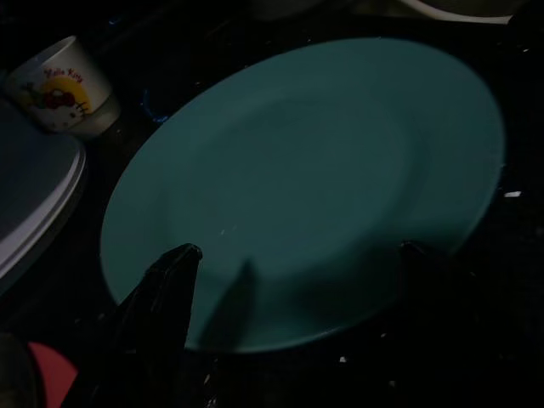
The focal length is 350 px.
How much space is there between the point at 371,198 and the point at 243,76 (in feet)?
0.498

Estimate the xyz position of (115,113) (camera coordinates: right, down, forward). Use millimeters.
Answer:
(-169, -93, 364)

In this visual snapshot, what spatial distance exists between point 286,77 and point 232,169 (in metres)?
0.080

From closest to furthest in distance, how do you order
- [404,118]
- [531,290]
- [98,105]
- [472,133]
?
[531,290], [472,133], [404,118], [98,105]

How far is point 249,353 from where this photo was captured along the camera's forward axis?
0.125 m

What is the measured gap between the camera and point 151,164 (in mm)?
232

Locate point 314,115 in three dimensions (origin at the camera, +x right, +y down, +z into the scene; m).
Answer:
(0.024, -0.054, 0.215)

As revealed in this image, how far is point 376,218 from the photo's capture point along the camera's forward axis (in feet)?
0.482

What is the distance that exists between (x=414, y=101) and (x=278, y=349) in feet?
0.440

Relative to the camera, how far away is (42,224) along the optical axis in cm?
25.1

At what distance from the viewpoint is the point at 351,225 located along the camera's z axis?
0.495 ft

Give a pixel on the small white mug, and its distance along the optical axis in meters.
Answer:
(58, 87), 0.325 meters

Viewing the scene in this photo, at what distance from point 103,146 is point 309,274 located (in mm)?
274

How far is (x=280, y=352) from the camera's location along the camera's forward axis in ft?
0.425

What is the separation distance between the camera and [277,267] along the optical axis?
15.0cm

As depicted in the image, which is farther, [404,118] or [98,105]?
[98,105]

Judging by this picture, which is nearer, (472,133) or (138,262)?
(472,133)

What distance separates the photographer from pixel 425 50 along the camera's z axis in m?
0.188
